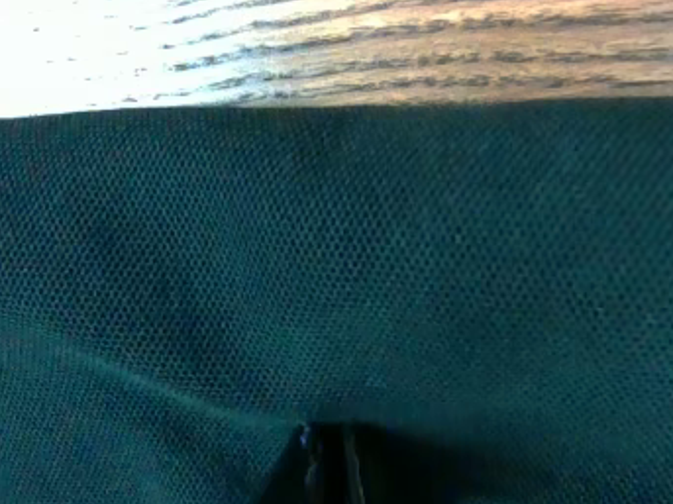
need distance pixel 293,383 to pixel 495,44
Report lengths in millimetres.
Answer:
approx. 57 mm
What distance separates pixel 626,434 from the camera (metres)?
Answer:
approx. 0.088 m
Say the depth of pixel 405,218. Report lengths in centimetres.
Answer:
approx. 8.8 cm
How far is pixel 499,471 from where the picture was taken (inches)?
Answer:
approx. 3.8 in
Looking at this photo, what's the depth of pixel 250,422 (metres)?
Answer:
approx. 0.101 m
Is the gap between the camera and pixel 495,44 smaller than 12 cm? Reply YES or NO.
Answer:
YES
